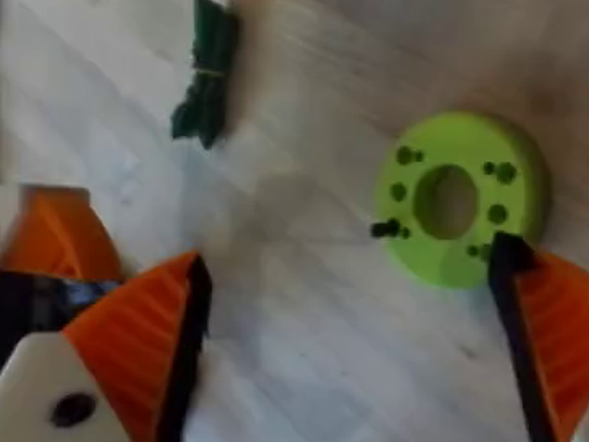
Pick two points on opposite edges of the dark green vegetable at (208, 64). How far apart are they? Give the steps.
True size ≈ 9.5 cm
Edges: (195, 137), (220, 4)
Size in pixels = √((220 - 195)² + (137 - 4)²) = 135 px
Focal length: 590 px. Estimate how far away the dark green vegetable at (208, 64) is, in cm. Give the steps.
Distance from the camera = focal length × true size / size in pixels = 590 × 9.5 / 135 = 41.5 cm
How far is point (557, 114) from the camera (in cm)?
28.2
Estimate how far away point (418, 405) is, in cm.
34.5
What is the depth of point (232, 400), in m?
0.455
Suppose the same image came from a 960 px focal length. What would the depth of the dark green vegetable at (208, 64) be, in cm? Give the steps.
Distance from the camera = focal length × true size / size in pixels = 960 × 9.5 / 135 = 67.6 cm
